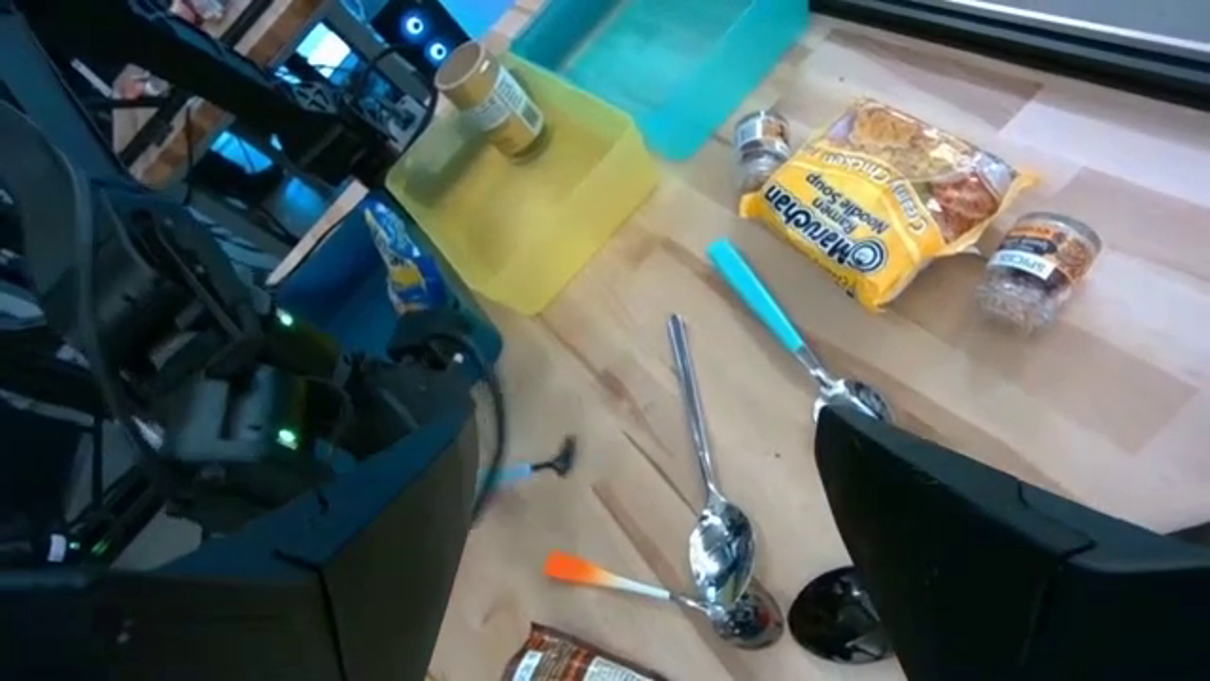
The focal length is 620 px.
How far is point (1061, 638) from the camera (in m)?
0.062
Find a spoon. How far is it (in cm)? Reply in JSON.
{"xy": [842, 390], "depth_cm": 36.0}
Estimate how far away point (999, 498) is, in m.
0.073
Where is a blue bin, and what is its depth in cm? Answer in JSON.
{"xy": [670, 57], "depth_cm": 59.3}
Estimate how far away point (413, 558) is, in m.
0.078
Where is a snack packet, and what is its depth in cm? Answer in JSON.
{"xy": [883, 199], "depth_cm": 36.6}
